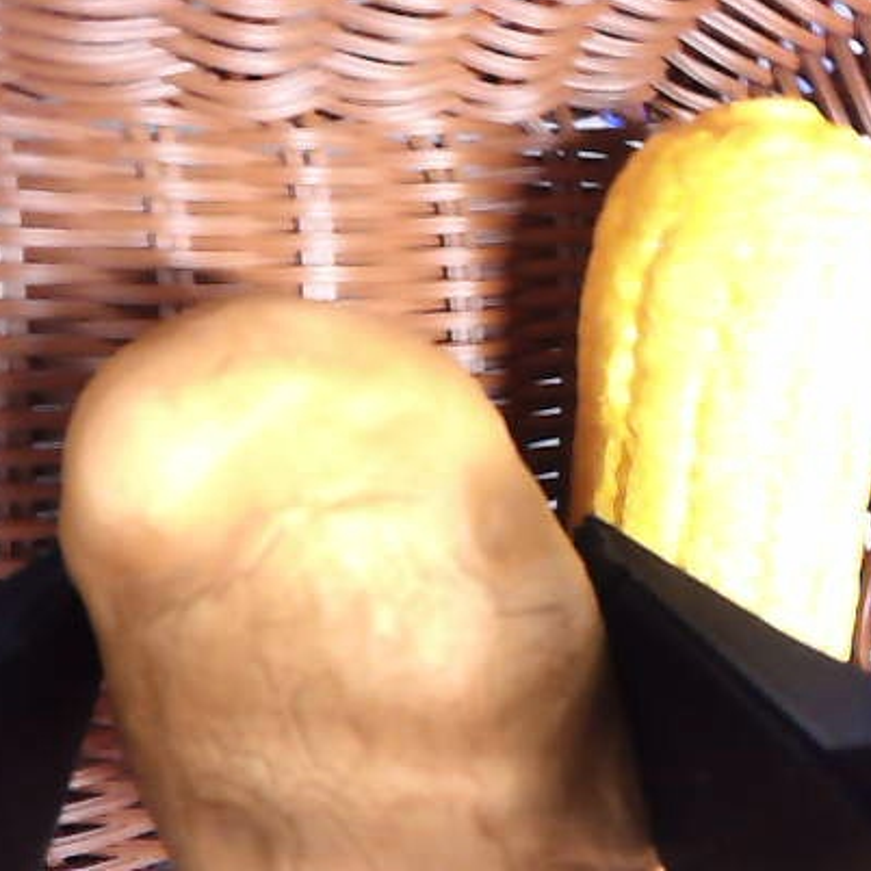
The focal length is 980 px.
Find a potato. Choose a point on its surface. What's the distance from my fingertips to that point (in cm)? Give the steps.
Where the fingertips would meet: pixel (347, 551), depth ≈ 13.3 cm
Potato: pixel (332, 592), depth ≈ 9.4 cm
Ahead = object depth − fingertip depth = 9.4 − 13.3 = -3.9 cm
Right of the fingertips ≈ -0.1 cm
Down from the fingertips ≈ -0.4 cm
Straight-line distance = √(ahead² + right² + down²) = √((-3.9)² + (-0.1)² + (-0.4)²) = 3.9 cm
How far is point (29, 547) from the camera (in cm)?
16.5
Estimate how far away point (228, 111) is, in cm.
17.3
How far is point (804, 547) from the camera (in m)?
0.149
